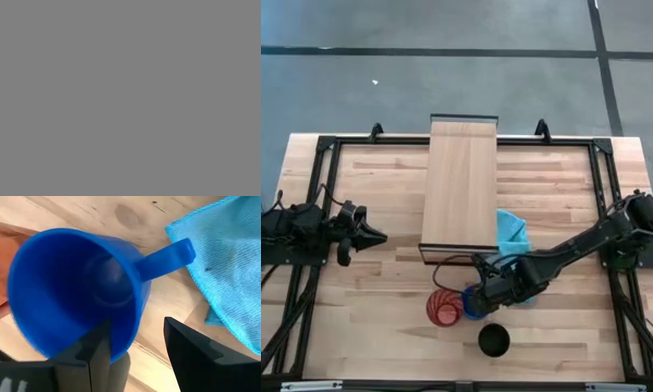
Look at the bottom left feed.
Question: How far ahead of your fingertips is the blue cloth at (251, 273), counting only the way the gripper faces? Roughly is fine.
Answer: ~5 cm

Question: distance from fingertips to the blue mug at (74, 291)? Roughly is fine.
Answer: ~9 cm

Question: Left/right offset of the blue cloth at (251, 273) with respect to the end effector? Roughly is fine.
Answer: right: 10 cm

